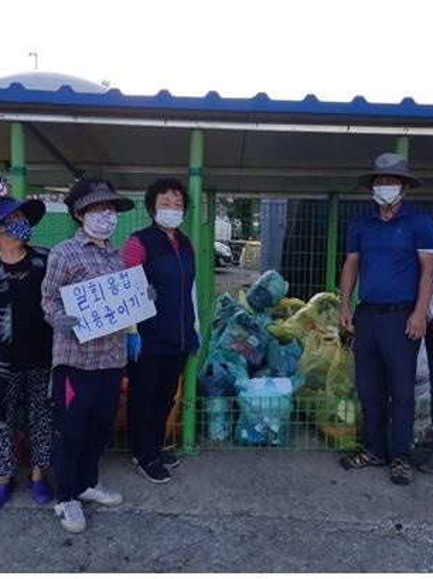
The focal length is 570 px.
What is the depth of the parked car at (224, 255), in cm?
841.4
